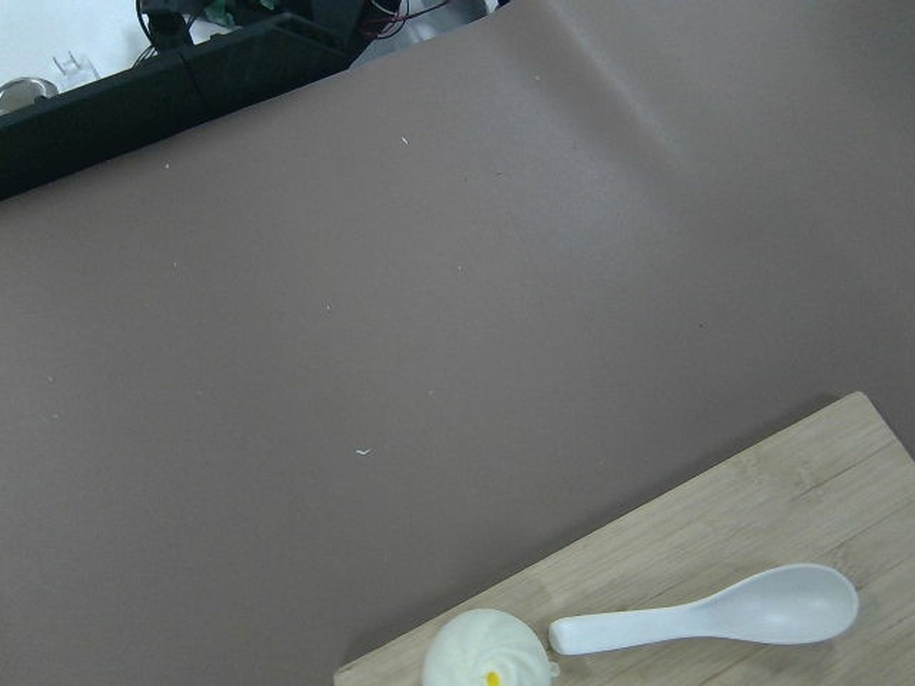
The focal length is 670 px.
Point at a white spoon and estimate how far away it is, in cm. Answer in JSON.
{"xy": [792, 603], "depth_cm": 33.0}
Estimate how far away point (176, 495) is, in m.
0.367
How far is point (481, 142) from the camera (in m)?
0.460
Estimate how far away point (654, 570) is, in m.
0.344
